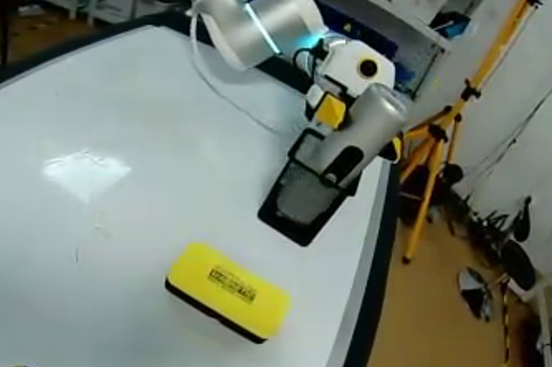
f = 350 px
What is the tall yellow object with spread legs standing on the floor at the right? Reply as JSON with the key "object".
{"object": "tripod"}
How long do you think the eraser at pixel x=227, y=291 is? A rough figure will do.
11cm
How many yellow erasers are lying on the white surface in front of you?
There is one yellow eraser on the white surface.
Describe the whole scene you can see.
A glossy white surface with a dark edge fills much of the view, with a yellow and black eraser lying on it. Near the top, a silver and white robot arm with a glowing light band reaches over the surface, beside a silver cylinder and a black frame. Behind it are a brown floor, a yellow-legged stand and some cluttered equipment.
